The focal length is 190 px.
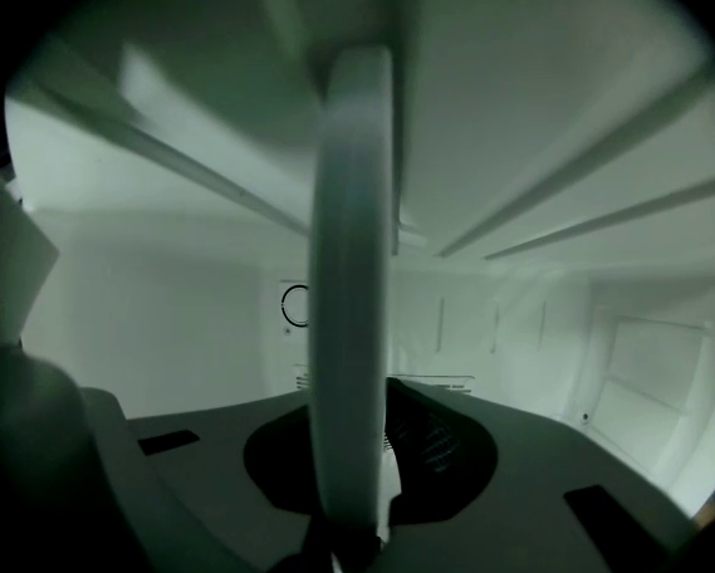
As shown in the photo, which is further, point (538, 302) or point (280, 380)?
point (280, 380)

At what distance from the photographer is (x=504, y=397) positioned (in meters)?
0.16

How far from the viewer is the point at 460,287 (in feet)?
0.55

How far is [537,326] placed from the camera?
152mm

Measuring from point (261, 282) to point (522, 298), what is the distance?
0.28m

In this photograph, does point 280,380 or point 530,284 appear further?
point 280,380

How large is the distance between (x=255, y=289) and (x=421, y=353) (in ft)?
0.63

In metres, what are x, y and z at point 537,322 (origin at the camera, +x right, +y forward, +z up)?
(0.190, 0.152, -0.039)

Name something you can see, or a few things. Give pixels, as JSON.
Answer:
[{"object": "dark ring", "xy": [295, 305]}]

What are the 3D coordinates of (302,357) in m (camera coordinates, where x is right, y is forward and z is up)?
(-0.061, 0.197, -0.077)

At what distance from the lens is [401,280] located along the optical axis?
0.18 m

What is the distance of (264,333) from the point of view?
20.3 centimetres

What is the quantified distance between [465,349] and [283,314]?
193mm

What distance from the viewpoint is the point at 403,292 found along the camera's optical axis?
0.582 ft

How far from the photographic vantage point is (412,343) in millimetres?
177

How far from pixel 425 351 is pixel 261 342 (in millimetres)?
179

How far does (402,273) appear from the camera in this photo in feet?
0.58
